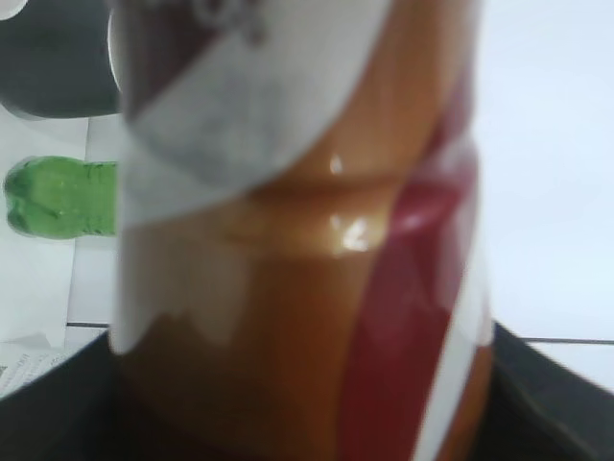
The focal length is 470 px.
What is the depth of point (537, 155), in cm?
42.6
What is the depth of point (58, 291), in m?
0.339
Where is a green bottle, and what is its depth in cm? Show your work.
Location: (60, 197)
Endpoints: (60, 157), (60, 238)
Apparent span = 238 - 157 = 81 px
Real span ~ 5.3 cm
Depth = focal length * real span / apparent span = 470 * 5.3 / 81 = 30.8 cm
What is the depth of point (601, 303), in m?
0.423
